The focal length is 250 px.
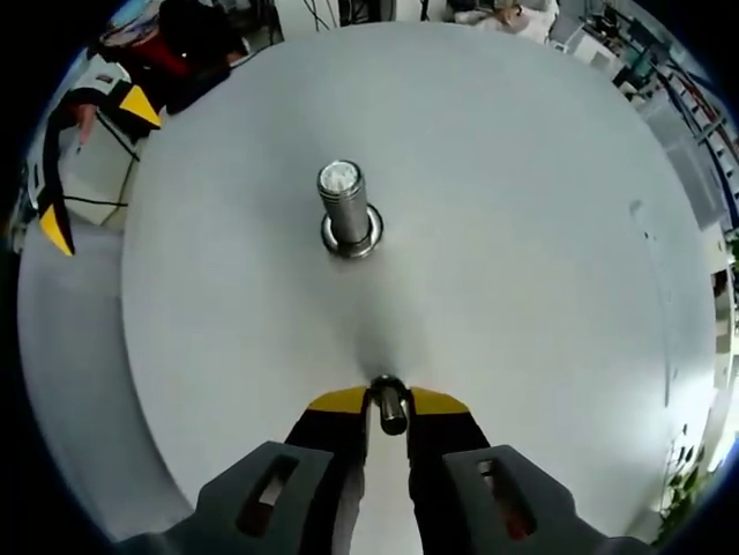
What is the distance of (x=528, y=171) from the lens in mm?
166

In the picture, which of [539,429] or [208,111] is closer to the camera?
[539,429]

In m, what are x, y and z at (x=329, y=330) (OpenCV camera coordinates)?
(-0.028, 0.028, 0.141)

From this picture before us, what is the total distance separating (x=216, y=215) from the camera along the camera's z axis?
0.158 m

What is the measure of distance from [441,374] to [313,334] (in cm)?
8.0

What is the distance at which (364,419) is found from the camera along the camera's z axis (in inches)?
3.09

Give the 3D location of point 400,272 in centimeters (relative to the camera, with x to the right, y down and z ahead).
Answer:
(1.4, -0.6, 14.8)

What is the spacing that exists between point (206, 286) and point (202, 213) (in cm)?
6.4

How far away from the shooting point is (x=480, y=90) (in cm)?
18.9

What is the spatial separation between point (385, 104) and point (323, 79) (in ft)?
0.281

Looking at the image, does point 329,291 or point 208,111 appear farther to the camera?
point 208,111

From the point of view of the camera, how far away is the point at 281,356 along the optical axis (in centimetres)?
13.8

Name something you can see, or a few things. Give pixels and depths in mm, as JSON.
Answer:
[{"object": "large bolt", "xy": [348, 208], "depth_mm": 98}]

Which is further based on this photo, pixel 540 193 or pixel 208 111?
pixel 208 111

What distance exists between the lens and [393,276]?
148 mm

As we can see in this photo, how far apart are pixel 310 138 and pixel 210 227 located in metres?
0.107

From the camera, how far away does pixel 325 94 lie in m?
0.184

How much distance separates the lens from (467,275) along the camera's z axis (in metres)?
0.148
